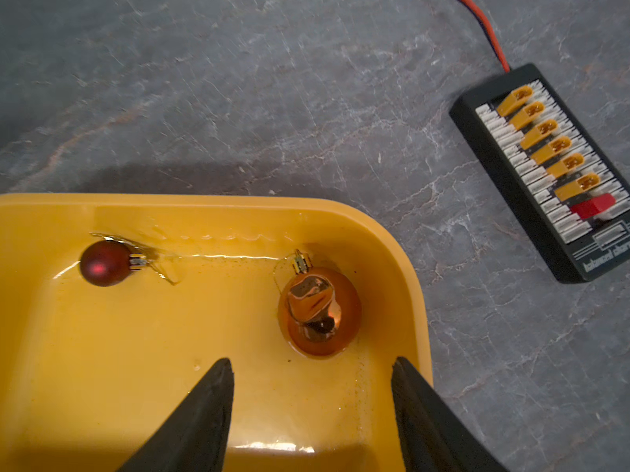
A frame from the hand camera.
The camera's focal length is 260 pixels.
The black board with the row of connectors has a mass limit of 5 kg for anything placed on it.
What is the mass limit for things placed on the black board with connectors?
5 kg
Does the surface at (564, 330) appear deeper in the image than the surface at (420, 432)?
Yep
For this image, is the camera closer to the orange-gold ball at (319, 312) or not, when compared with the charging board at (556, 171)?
Yep
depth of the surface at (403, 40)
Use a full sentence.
In this image, the depth of the surface at (403, 40) is roughly 9.1 inches.
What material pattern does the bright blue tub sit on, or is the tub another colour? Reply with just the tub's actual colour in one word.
Yellow
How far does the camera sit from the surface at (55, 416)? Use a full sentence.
Judging by eye, the surface at (55, 416) is 6.5 inches from the camera.
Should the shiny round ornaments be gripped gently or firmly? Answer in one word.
Gently
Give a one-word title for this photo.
Baubles
